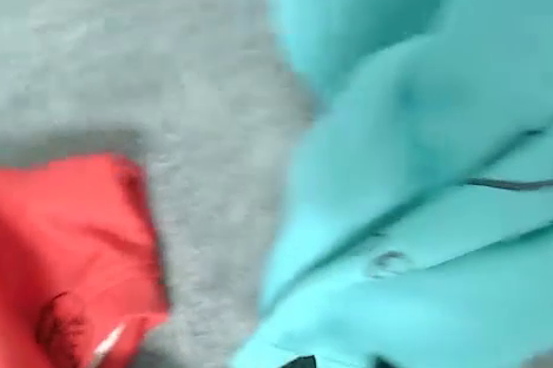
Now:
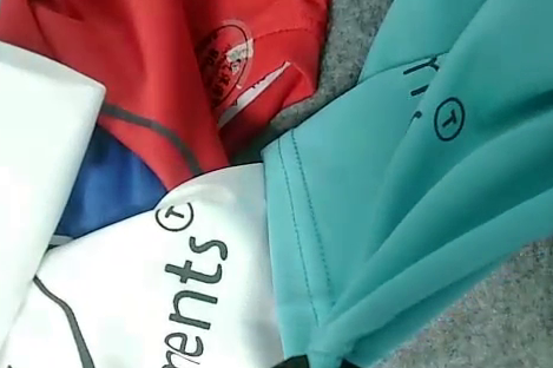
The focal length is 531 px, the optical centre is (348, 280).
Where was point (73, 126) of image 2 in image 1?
out of view
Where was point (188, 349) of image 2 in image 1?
out of view
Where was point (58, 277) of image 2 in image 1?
out of view
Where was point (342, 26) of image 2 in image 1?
[175, 247]
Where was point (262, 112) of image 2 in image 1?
[124, 348]
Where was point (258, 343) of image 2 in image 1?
out of view
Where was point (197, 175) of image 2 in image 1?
out of view
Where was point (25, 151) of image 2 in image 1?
out of view
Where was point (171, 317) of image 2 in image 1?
out of view
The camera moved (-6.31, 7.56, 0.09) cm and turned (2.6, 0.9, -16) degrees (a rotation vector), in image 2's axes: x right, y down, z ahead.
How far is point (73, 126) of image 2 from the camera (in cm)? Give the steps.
In image 1: out of view, so can't triangulate
Depth ≈ 15.3 cm
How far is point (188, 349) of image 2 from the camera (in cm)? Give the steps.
In image 1: out of view, so can't triangulate
Depth ≈ 17.6 cm
